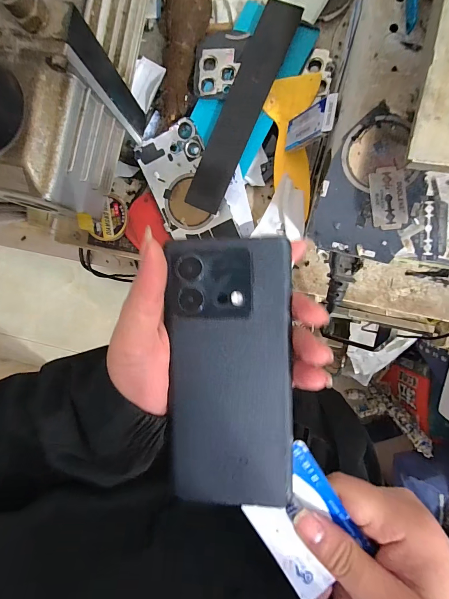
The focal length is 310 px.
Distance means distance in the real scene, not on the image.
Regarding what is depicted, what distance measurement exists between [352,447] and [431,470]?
743mm

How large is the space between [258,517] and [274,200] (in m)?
0.24

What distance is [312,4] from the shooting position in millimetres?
287

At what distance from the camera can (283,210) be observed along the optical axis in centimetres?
27.9

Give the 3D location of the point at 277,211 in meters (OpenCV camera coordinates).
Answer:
(0.047, -0.080, 0.288)

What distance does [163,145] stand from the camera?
0.30 metres

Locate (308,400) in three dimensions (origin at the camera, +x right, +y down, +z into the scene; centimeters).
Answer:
(9.3, 11.4, 36.3)

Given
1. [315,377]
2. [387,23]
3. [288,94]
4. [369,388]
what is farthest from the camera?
[369,388]

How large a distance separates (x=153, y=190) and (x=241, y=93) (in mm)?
118

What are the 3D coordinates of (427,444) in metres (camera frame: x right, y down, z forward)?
(0.543, 0.389, 0.890)

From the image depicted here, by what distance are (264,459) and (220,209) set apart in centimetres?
21.5

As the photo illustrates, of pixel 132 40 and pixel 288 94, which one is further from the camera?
pixel 288 94

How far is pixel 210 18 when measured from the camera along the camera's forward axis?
30.2 centimetres

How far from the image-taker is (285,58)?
0.28 meters

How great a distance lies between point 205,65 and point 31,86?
17.6 cm

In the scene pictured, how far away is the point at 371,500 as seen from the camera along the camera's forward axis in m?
0.19

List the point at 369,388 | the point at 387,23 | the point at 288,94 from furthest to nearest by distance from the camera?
the point at 369,388
the point at 288,94
the point at 387,23

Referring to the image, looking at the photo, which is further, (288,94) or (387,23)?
(288,94)

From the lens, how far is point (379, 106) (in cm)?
22.2

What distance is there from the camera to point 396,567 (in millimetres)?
180

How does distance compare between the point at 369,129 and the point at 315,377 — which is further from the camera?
the point at 369,129

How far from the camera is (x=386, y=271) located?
0.30 meters

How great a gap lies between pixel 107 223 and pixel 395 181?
25.8 cm
